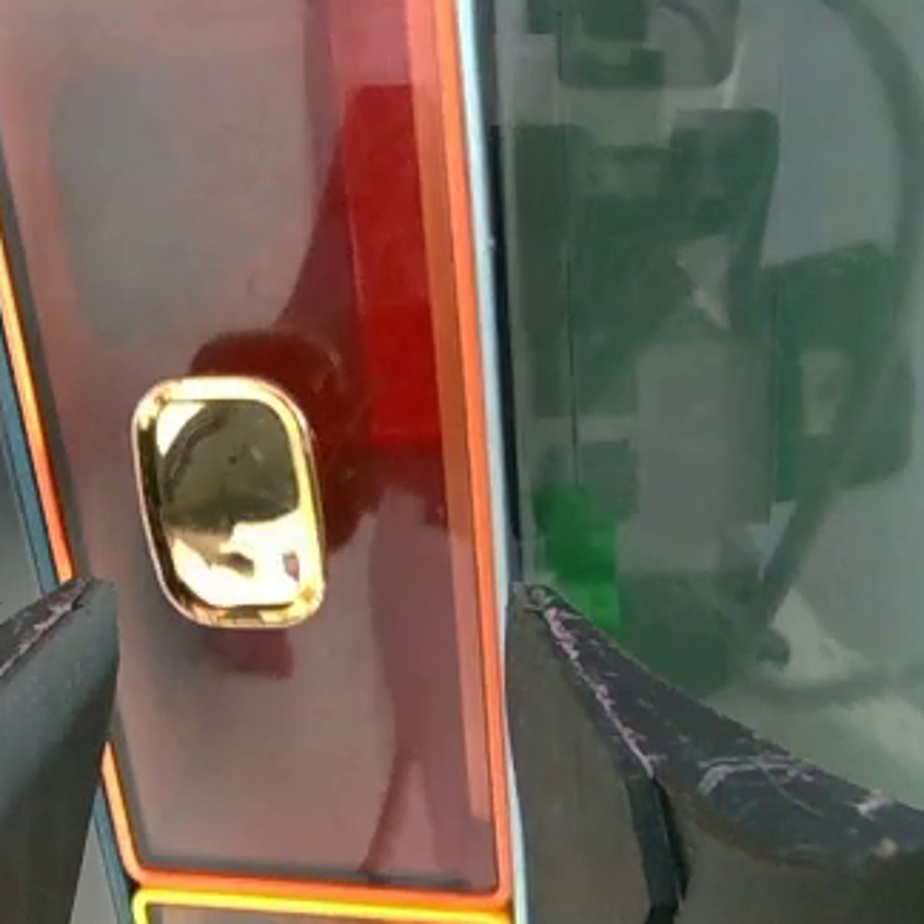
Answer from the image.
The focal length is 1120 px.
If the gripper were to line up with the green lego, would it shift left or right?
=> right
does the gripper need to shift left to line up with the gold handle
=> yep
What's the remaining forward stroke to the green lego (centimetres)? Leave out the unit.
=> 1.6
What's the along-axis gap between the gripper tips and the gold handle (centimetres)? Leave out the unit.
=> 1.9
